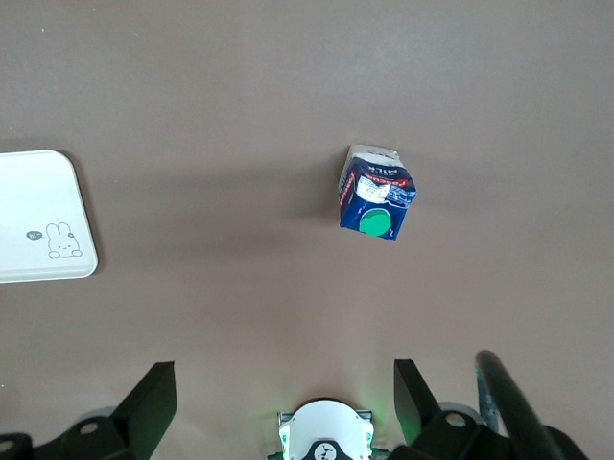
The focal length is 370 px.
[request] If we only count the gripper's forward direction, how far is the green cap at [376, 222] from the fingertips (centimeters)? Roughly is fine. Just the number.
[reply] 25
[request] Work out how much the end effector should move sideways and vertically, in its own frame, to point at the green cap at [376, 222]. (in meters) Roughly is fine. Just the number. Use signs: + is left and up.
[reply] -0.09, 0.04
